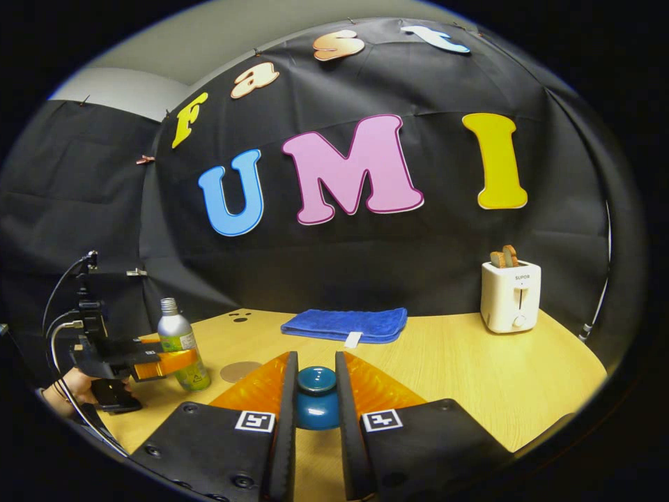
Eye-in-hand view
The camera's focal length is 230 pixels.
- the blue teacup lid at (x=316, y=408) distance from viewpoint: 8.5 centimeters
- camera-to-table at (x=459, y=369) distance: 30.4 centimeters
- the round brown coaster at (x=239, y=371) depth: 38.1 centimeters
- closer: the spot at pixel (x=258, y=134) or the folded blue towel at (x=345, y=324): the folded blue towel at (x=345, y=324)
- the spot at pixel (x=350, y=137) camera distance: 60.4 centimeters
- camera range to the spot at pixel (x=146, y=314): 92.4 centimeters
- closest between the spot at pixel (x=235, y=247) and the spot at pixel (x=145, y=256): the spot at pixel (x=235, y=247)
